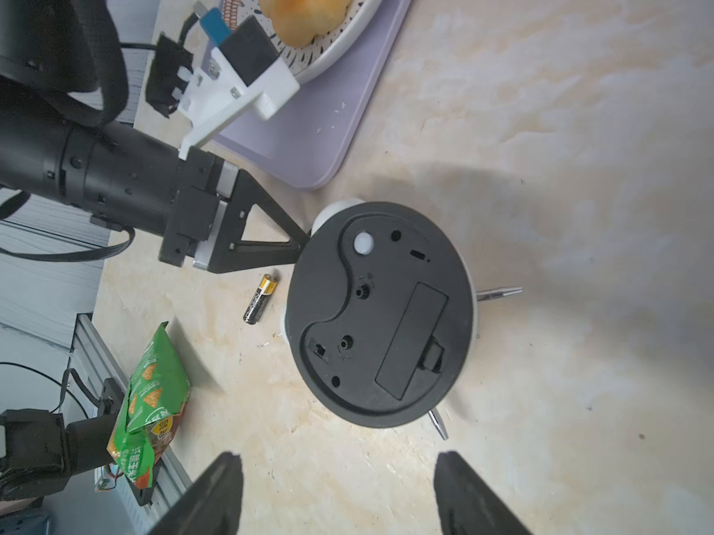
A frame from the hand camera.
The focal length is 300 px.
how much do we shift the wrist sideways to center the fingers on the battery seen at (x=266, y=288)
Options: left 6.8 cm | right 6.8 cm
left 6.8 cm
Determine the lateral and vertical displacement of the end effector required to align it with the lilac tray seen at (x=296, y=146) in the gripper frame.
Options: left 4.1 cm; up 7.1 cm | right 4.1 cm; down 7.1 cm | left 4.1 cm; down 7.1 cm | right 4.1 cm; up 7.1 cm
left 4.1 cm; up 7.1 cm
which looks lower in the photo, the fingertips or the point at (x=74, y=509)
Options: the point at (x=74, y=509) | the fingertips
the point at (x=74, y=509)
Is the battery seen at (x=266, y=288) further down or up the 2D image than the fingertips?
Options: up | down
up
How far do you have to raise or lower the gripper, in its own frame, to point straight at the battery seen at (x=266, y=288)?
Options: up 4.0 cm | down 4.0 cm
down 4.0 cm
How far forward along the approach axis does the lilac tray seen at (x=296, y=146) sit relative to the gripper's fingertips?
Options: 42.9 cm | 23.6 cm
23.6 cm
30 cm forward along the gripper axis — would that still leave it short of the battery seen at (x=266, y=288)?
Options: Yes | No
No
